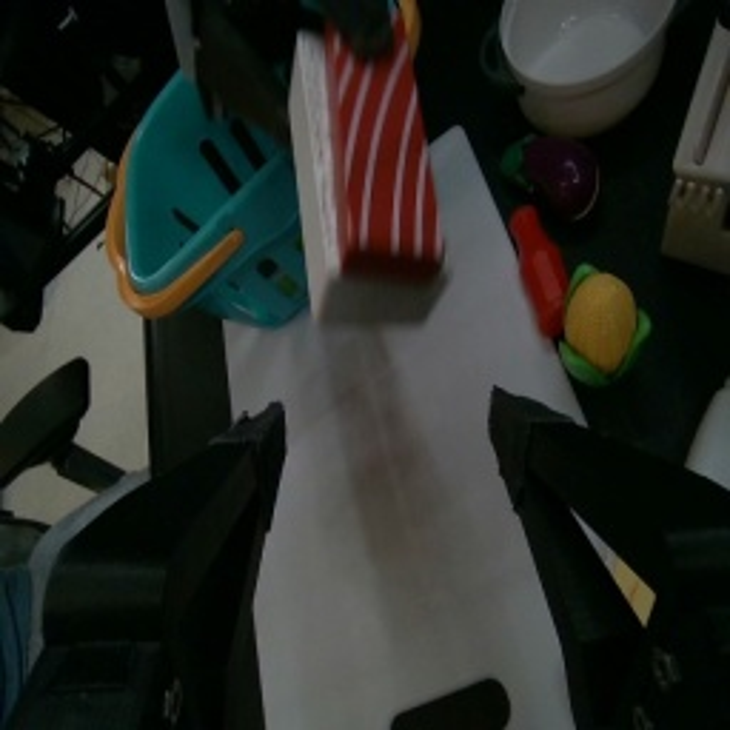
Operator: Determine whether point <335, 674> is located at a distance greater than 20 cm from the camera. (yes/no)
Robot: yes
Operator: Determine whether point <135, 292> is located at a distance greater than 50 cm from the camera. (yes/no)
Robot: no
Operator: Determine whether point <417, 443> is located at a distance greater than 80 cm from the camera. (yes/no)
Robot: no
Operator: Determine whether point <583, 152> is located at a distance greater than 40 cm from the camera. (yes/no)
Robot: no
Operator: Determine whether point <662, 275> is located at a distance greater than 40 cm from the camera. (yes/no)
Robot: no
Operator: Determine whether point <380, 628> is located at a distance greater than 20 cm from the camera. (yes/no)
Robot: yes
